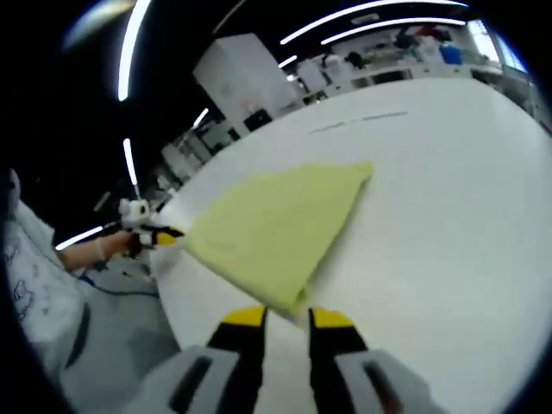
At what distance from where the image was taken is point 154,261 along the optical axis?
491 millimetres

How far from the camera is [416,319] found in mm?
85

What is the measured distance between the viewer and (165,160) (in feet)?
15.011

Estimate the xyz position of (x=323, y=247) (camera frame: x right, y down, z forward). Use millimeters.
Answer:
(35, 22, 162)

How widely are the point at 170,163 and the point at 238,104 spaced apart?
3.582m

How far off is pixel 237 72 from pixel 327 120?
2.694 m

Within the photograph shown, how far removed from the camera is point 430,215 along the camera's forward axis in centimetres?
12.8

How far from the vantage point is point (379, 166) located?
21.8 cm

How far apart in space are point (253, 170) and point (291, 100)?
2484 millimetres

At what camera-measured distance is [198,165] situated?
5330 mm

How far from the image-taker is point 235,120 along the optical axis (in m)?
2.837

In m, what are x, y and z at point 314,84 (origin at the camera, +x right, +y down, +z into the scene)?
(0.408, -1.884, 1.903)

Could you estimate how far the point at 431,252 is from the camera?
0.356ft

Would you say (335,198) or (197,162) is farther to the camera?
(197,162)

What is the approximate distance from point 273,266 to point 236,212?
0.180m

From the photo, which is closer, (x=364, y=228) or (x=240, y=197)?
(x=364, y=228)

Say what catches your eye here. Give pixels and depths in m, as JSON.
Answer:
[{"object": "garment", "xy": [277, 226], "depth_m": 0.222}]
